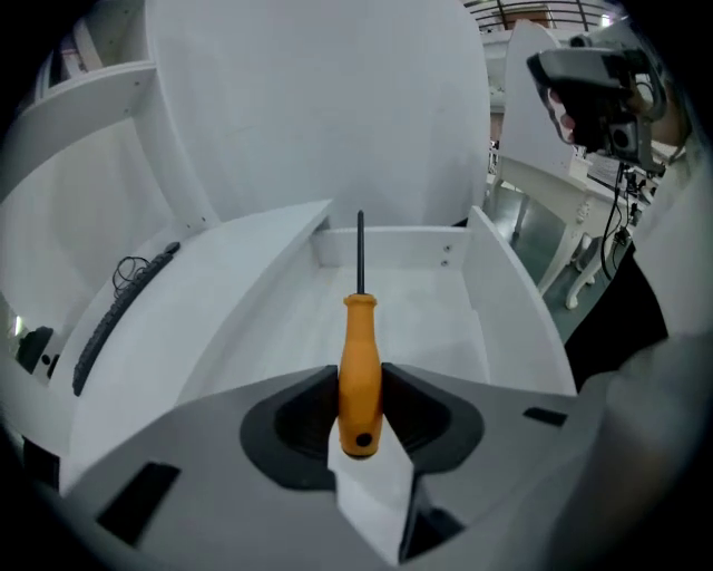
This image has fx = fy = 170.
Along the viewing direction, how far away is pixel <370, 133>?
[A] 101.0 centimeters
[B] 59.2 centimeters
B
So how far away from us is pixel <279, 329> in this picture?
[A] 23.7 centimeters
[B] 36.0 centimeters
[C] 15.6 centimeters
A
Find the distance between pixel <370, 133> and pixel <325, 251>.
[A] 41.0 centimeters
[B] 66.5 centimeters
B
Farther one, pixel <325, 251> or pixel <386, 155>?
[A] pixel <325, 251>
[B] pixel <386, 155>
B
